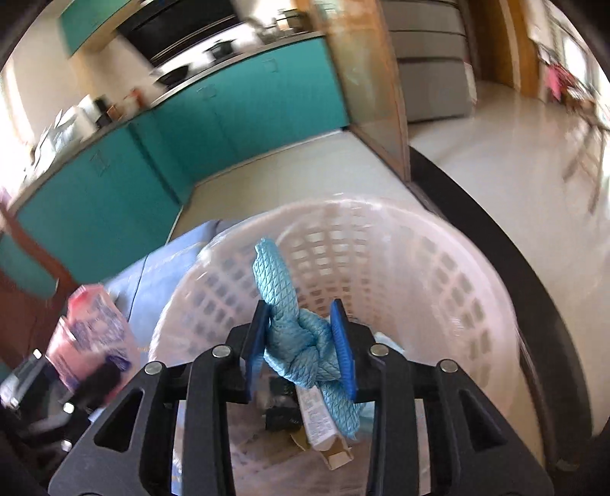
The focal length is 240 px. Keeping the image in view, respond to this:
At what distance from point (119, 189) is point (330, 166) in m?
1.158

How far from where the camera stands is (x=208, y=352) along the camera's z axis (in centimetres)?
7.5

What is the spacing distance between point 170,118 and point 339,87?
1.207 metres

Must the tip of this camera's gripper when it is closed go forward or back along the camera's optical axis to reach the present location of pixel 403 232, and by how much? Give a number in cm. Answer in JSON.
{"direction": "forward", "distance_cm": 6.6}

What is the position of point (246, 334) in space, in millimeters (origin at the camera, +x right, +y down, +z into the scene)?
(-23, 35, 90)

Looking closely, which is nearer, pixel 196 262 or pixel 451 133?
pixel 196 262

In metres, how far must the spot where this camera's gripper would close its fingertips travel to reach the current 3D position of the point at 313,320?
0.016

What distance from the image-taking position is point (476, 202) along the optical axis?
0.782m

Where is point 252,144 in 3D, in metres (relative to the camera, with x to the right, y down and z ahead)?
(-0.358, -0.748, 1.556)

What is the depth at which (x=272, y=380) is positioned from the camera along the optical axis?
0.226m

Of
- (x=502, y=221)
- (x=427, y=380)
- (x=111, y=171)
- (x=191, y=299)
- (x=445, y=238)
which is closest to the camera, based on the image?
(x=427, y=380)

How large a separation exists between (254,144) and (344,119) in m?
0.684

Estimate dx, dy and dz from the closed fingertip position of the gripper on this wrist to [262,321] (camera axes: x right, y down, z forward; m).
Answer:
(-0.019, -0.003, -0.029)

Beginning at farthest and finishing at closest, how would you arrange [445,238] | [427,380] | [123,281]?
[123,281] → [445,238] → [427,380]

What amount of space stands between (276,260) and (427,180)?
107.5 cm

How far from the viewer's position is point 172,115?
127.7cm

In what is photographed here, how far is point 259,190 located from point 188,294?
119.3 cm

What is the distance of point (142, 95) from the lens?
1.430 metres

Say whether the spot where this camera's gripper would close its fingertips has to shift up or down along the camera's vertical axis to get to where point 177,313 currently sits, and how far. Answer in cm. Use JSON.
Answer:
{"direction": "down", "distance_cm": 2.6}

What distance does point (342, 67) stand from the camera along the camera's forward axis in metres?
1.115

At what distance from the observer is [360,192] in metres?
1.052

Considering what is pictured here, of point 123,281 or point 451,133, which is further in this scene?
point 451,133

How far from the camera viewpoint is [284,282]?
4.76 inches

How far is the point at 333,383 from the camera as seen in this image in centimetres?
11.2

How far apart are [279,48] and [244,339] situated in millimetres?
1667

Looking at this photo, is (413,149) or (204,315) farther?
(413,149)

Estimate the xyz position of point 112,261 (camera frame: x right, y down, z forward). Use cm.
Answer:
(-80.4, 5.8, 75.5)
